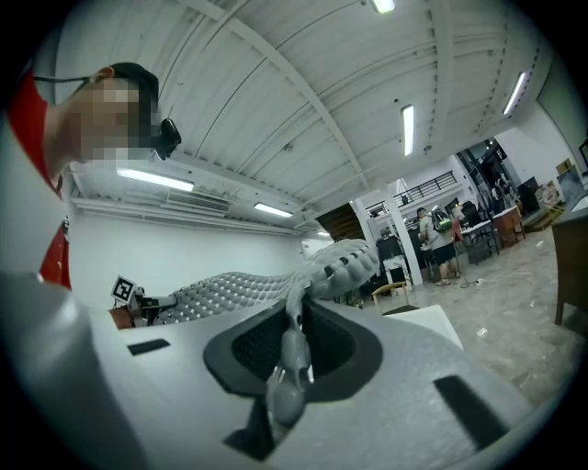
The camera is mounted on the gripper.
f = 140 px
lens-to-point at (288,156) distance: 2.16 meters
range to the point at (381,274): 3.19 meters
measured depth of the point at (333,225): 4.78 meters
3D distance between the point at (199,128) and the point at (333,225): 4.46 meters
